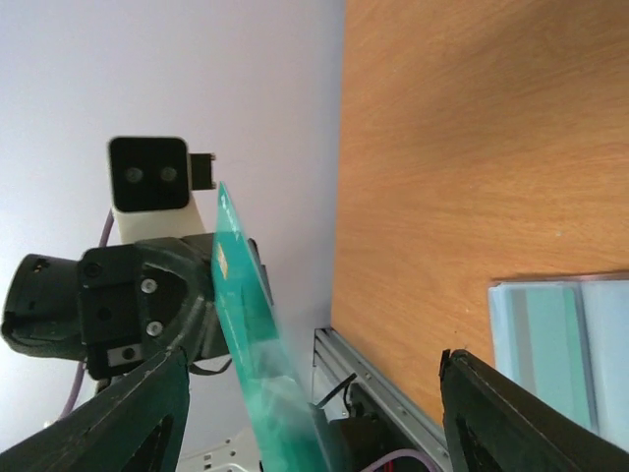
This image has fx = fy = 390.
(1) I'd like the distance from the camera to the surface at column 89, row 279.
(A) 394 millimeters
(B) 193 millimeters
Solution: (B) 193 millimeters
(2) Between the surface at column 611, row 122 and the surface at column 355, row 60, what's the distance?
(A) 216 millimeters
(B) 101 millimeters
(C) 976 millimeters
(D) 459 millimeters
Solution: (D) 459 millimeters
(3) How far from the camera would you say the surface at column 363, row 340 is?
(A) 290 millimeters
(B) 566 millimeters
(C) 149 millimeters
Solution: (B) 566 millimeters
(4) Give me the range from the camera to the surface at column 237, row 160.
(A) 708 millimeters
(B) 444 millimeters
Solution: (A) 708 millimeters
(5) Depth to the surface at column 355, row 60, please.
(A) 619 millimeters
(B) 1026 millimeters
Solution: (A) 619 millimeters
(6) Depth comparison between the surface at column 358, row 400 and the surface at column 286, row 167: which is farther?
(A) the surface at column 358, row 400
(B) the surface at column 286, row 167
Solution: (B) the surface at column 286, row 167
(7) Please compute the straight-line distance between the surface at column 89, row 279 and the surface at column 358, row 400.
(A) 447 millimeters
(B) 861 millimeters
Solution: (A) 447 millimeters
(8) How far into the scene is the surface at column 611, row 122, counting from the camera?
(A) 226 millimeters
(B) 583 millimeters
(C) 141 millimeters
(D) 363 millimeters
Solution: (A) 226 millimeters
